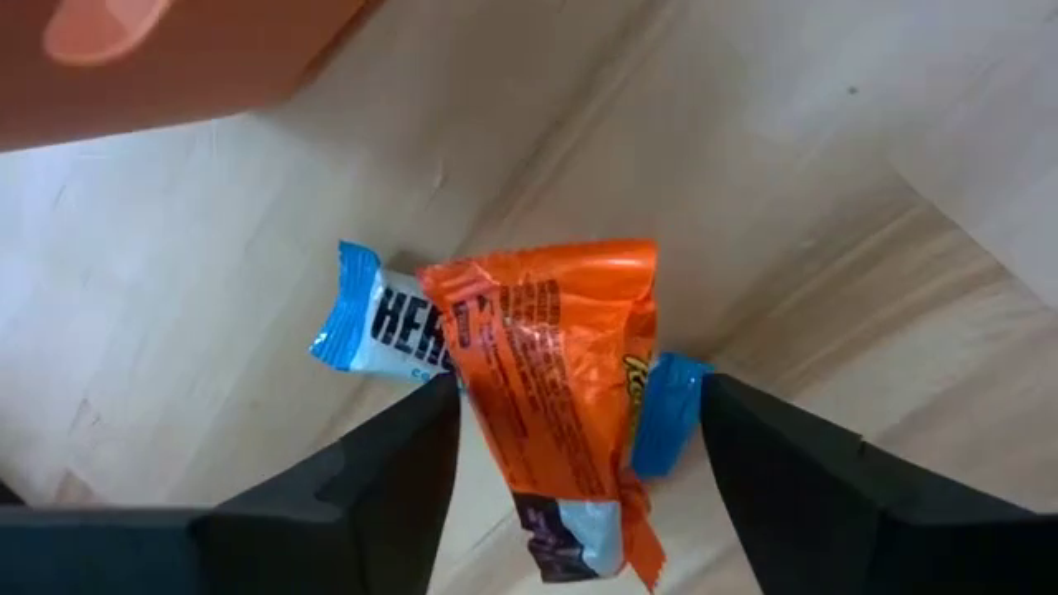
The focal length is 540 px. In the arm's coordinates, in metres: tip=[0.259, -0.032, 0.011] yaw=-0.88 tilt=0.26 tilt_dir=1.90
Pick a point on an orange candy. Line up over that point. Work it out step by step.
Orange candy: pixel (554, 389)
Spot straight below the gripper: (583, 395)
Offset right in the picture ≈ -0.003 m
Offset up in the picture ≈ 0.008 m
Picture right, in the arm's axes = (cos(yaw), sin(yaw)) = (cos(-0.88), sin(-0.88)) = (0.637, -0.771)
Picture up, in the arm's axes = (-sin(yaw), cos(yaw)) = (0.771, 0.637)
Move = offset right * picture right + offset up * picture up = -0.003 * (0.637, -0.771) + 0.008 * (0.771, 0.637) = (0.004, 0.007) m
Goal = tip + move = (0.259, -0.032) + (0.004, 0.007) = (0.263, -0.025) m
Length of the move = sqrt(0.004^2 + 0.007^2) = 0.008 m
Lined up before moving (within 0.02 m)? 0.008 < 0.02, so yes
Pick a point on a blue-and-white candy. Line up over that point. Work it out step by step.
Blue-and-white candy: pixel (379, 323)
Spot straight below the gripper: (583, 395)
Offset right in the picture ≈ -0.051 m
Offset up in the picture ≈ 0.009 m
Picture right, in the arm's axes = (cos(yaw), sin(yaw)) = (cos(-0.88), sin(-0.88)) = (0.637, -0.771)
Picture up, in the arm's axes = (-sin(yaw), cos(yaw)) = (0.771, 0.637)
Move = offset right * picture right + offset up * picture up = -0.051 * (0.637, -0.771) + 0.009 * (0.771, 0.637) = (-0.026, 0.045) m
Goal = tip + move = (0.259, -0.032) + (-0.026, 0.045) = (0.233, 0.013) m
Length of the move = sqrt((-0.026)^2 + 0.045^2) = 0.052 m
Lined up before moving (within 0.02 m)? 0.052 >= 0.02, so no
